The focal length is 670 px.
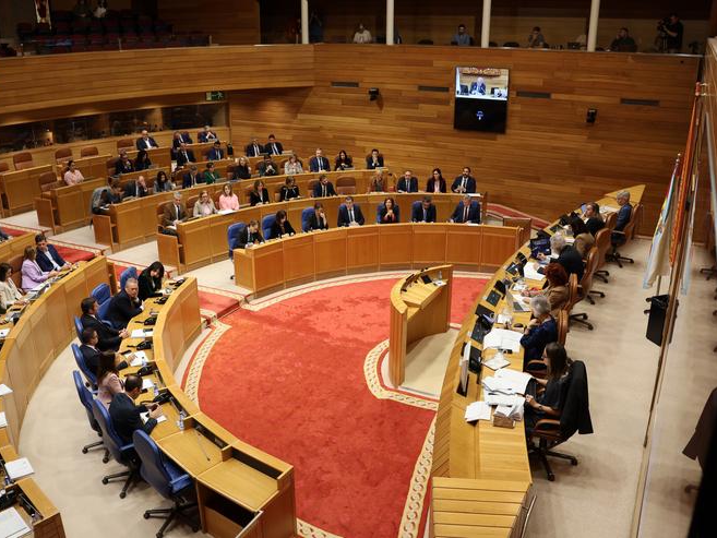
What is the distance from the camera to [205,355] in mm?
9003

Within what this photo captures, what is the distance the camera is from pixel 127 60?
15.7 m

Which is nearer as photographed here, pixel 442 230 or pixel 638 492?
pixel 638 492

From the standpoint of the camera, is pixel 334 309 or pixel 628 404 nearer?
pixel 628 404

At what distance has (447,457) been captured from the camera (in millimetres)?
5193

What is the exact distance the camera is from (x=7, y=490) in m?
5.06

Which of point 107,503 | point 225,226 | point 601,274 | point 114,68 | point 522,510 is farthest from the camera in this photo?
point 114,68

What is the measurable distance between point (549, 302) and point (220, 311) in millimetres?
5200

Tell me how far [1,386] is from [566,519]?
522cm

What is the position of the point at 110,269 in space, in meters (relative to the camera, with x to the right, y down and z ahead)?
(-3.78, 0.00, 10.24)

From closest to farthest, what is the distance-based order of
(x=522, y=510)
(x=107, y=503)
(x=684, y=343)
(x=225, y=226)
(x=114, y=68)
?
(x=684, y=343) < (x=522, y=510) < (x=107, y=503) < (x=225, y=226) < (x=114, y=68)

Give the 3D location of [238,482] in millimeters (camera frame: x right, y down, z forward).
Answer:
(-952, 1697, 5334)

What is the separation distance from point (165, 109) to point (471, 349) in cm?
1486

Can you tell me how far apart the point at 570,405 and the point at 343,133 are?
1363cm

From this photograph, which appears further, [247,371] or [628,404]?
[247,371]

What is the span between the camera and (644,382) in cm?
724

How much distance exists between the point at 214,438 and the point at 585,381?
3.13 metres

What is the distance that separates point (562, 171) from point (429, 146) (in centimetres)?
333

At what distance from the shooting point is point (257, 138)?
1927 cm

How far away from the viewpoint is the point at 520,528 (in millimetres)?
4503

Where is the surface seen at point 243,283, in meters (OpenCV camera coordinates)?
(-1.85, 0.23, 10.86)

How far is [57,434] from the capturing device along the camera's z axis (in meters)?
7.04

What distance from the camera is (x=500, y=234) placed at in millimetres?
11858
